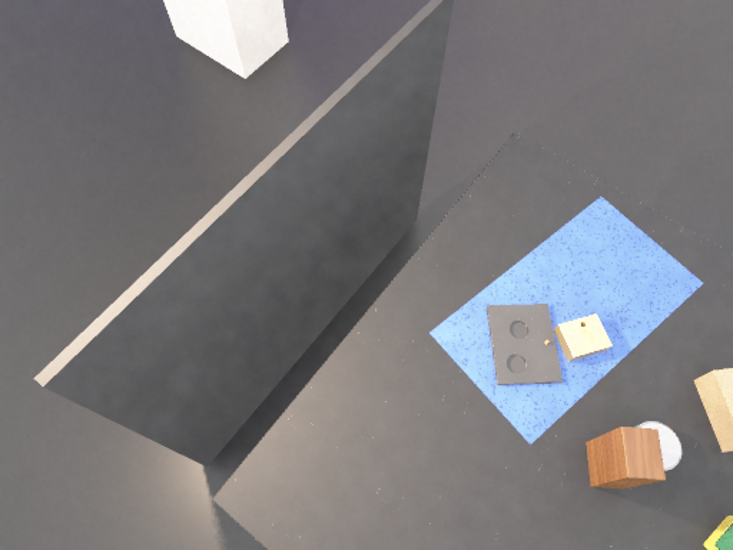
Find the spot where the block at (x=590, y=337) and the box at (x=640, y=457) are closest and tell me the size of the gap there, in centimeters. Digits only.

15.1

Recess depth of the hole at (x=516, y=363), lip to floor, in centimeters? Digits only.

0.7

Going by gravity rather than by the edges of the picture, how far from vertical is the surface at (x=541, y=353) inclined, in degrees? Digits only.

90

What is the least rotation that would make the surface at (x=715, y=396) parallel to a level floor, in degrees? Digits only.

89

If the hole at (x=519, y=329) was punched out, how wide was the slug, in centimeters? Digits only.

3.8

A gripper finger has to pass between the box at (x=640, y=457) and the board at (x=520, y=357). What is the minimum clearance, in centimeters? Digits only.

11.3

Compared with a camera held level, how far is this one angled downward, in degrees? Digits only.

64

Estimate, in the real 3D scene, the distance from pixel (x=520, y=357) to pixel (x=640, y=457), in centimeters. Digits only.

28.2

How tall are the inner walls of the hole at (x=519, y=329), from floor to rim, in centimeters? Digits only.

0.6

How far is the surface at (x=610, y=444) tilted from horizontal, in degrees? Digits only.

90

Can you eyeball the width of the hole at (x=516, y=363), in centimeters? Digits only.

3.9

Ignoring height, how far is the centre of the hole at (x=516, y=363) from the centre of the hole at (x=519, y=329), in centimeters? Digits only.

7.1

